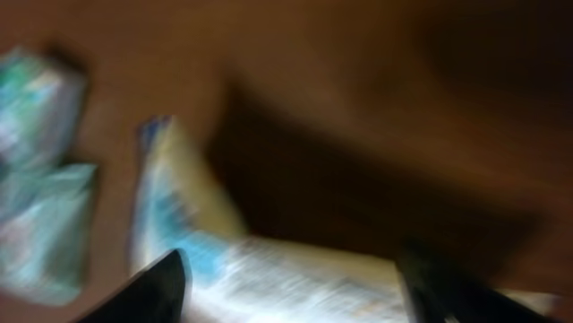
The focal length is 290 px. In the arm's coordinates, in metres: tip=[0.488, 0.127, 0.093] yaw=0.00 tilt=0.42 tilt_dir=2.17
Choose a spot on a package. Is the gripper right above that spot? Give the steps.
Package: pixel (45, 197)
Going straight down, the gripper lands at: (322, 201)
Gap right in the image ≈ -0.211 m
Gap up in the image ≈ -0.005 m
Image right, in the arm's axes = (cos(yaw), sin(yaw)) = (cos(0.00), sin(0.00)) = (1.000, 0.000)
Image up, in the arm's axes = (-sin(yaw), cos(yaw)) = (0.000, 1.000)
Move = gap right × image right + gap up × image up = -0.211 × (1.000, 0.000) + (-0.005) × (0.000, 1.000) = (-0.211, -0.005) m
Target = tip + move = (0.488, 0.127) + (-0.211, -0.005) = (0.277, 0.122) m
Length of the move = √((-0.211)² + (-0.005)²) = 0.211 m
Lined up (within 0.02 m)? 0.211 ≥ 0.02, so no
